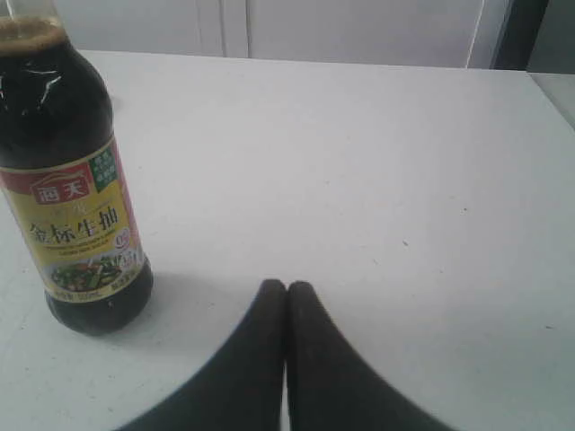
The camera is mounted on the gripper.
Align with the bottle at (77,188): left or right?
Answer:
Left, that's it.
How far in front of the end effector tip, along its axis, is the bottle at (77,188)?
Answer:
Close to 112 mm.
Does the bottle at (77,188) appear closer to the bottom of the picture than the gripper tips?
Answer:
No.
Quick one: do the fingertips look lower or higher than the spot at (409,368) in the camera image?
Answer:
The fingertips are higher in the camera image.
